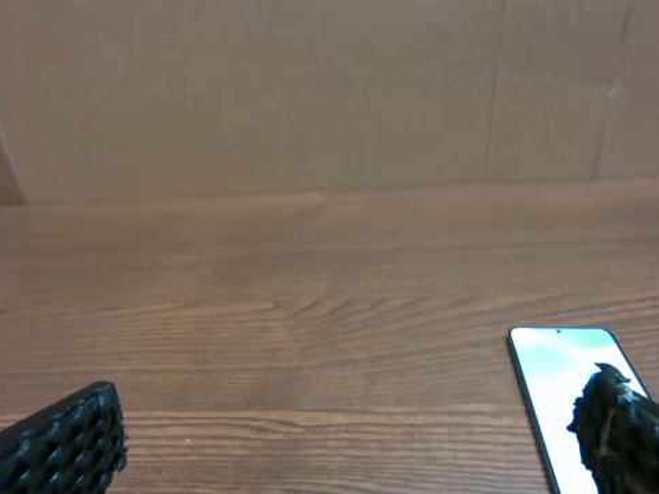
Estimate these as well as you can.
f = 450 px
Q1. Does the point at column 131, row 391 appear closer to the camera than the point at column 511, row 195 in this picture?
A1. Yes

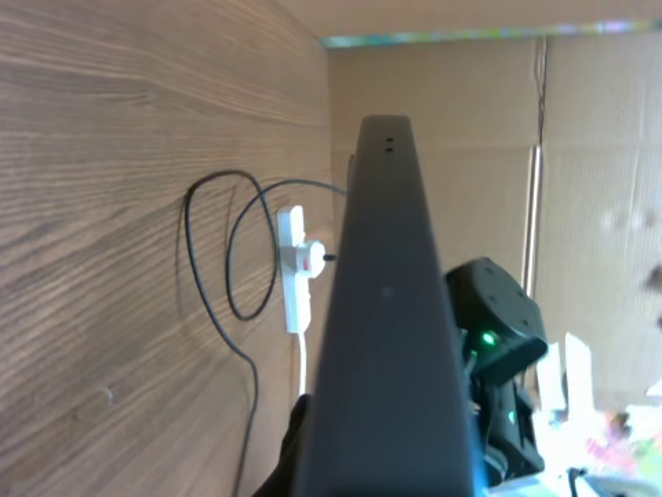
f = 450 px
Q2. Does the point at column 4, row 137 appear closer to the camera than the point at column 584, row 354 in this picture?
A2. Yes

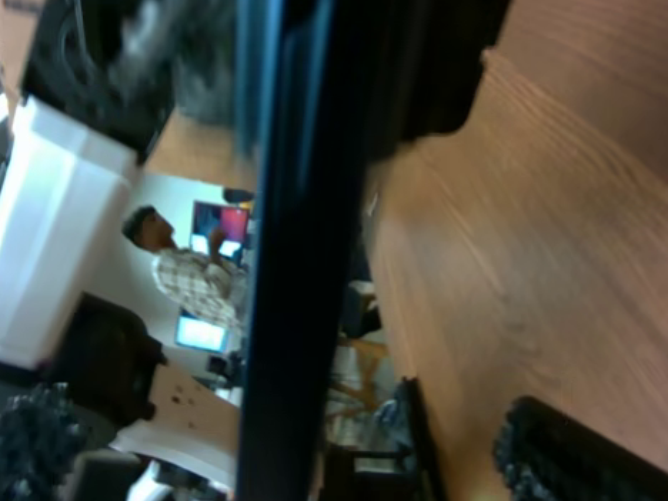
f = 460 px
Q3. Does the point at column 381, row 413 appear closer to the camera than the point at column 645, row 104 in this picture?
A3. No

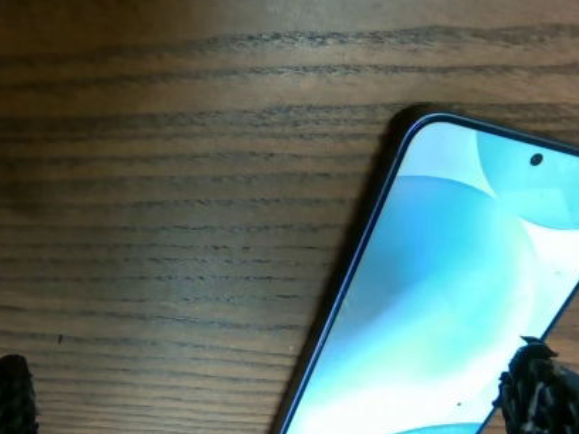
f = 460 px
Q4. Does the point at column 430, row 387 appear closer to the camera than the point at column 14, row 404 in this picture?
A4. No

